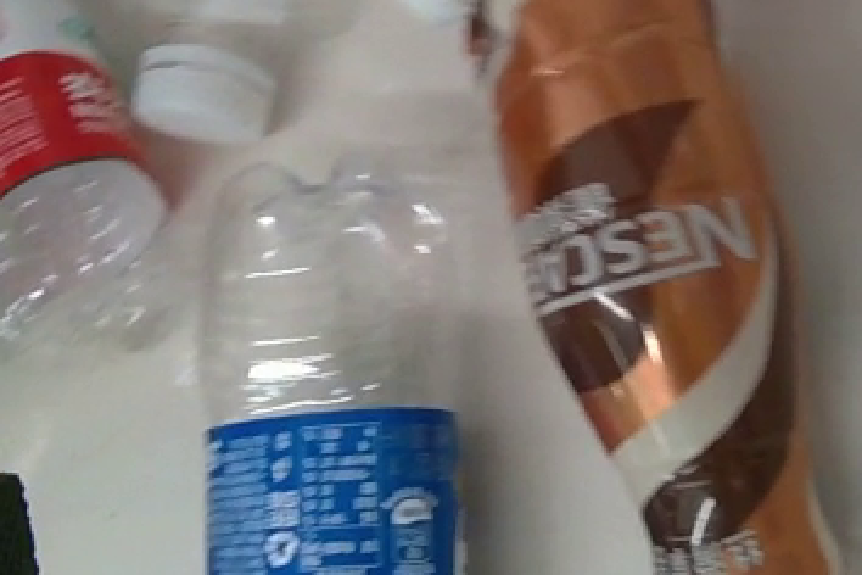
<question>If the brown-sleeved bottle seen at (646, 261) were pulled directly toward the blue-labelled bottle seen at (327, 573), would it move to the left or right in the image?</question>
<answer>left</answer>
<question>If this photo were rotated 90 degrees counterclockwise, would the brown-sleeved bottle seen at (646, 261) end up nearer the top or bottom?</question>
<answer>top</answer>
